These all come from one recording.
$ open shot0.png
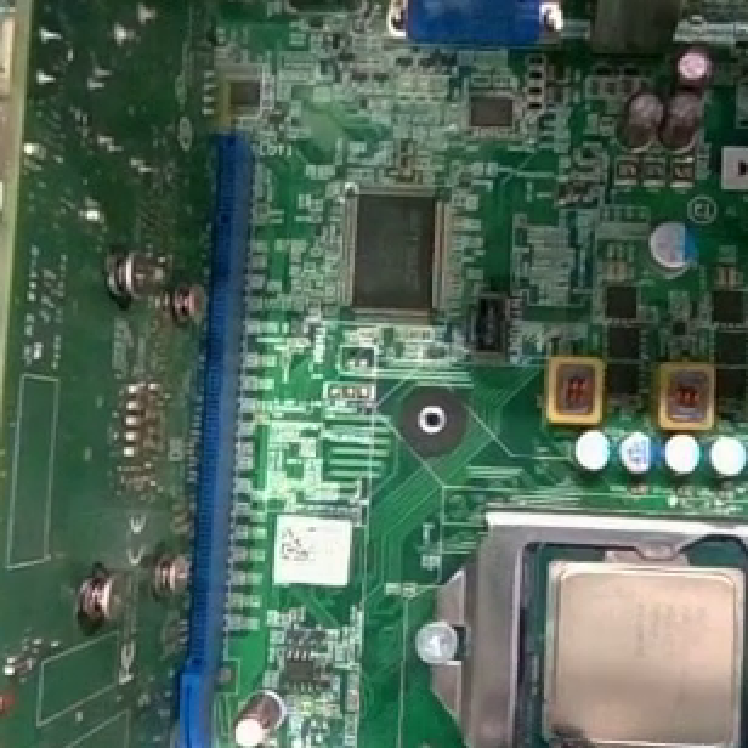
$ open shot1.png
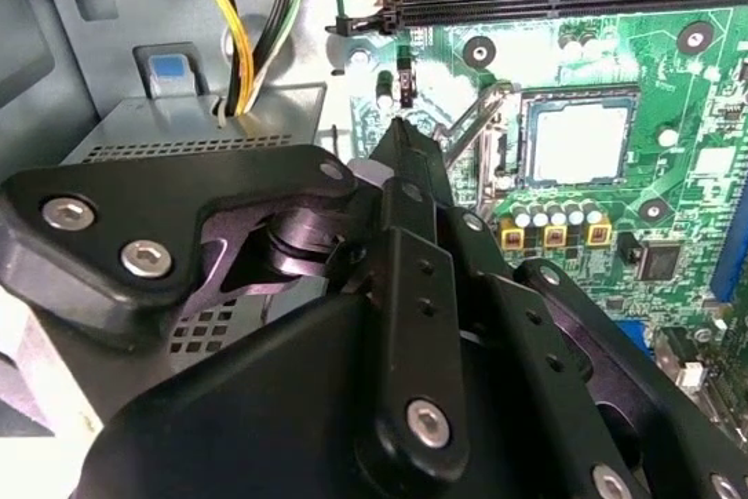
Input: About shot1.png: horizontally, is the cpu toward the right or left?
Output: right
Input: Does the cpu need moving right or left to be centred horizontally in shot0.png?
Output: left
